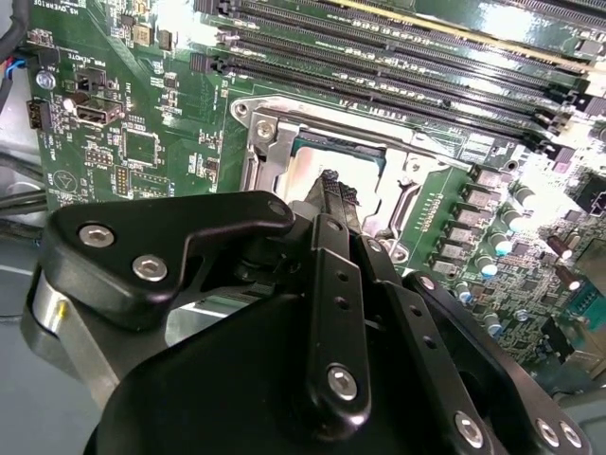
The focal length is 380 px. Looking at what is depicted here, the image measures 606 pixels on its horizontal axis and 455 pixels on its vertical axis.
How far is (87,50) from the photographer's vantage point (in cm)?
15.9

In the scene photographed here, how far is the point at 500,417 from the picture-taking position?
85 mm

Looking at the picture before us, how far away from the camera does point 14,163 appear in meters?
0.205

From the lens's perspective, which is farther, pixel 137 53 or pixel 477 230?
pixel 477 230

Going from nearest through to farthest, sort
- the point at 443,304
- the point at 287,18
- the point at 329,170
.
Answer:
the point at 443,304, the point at 287,18, the point at 329,170

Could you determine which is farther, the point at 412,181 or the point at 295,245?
the point at 412,181

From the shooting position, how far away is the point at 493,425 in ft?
0.282

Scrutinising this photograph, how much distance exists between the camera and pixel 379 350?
0.088m

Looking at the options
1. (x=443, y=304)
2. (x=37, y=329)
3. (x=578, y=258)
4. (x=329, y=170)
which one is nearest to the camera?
(x=37, y=329)

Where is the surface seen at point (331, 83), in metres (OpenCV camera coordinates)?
(0.013, -0.059, 0.156)

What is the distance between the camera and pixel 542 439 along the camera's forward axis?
7.5 cm

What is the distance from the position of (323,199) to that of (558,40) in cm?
11.0

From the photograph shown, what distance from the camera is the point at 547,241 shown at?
0.189 meters

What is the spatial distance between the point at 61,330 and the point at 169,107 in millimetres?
121

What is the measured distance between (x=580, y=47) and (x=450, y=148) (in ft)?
0.194

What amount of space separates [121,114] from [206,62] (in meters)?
0.058

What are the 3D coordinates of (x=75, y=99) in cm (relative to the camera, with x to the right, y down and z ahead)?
(-9.7, -5.4, 15.9)

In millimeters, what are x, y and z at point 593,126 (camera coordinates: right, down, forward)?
(126, -43, 160)

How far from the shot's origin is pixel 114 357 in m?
0.065

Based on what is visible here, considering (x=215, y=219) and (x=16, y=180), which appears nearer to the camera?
(x=215, y=219)

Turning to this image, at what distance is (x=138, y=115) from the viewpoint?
0.563 ft

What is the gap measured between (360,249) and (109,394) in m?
0.081

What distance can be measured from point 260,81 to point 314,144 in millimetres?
35
